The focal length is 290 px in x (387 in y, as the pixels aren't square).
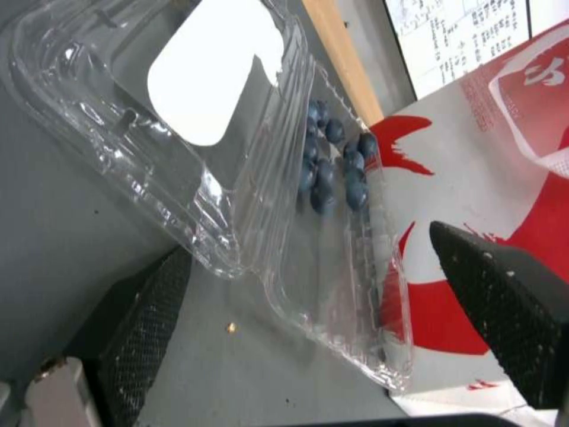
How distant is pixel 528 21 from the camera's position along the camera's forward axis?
7.281 ft

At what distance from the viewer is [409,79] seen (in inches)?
105.04

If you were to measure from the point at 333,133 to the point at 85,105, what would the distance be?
20.2 cm

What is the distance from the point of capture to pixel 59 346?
78mm

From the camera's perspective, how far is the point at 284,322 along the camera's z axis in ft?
0.536

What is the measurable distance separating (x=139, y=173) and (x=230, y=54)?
6.8cm

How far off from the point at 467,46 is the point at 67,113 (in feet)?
9.675

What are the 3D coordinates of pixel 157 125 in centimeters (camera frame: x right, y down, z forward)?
(-5.5, -2.9, 12.5)

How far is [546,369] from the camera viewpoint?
2.67 inches

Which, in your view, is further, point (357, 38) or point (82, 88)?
point (357, 38)

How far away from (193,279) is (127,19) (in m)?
0.090

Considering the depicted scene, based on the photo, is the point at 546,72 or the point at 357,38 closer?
the point at 546,72

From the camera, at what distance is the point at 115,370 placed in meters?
0.068

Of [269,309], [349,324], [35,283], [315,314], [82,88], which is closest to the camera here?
[35,283]

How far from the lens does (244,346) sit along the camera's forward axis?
0.133m

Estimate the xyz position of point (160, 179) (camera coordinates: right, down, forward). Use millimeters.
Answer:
(-51, -11, 119)

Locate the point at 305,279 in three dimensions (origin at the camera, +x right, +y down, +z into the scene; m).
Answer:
(0.014, 0.031, 0.190)

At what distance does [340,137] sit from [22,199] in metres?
0.231

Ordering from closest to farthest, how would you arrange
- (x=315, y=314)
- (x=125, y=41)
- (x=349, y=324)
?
(x=125, y=41) → (x=315, y=314) → (x=349, y=324)

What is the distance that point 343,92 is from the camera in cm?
43.2

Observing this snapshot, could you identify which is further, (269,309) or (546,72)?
(546,72)

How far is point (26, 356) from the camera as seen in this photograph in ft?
0.236

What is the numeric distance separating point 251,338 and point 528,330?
104 millimetres
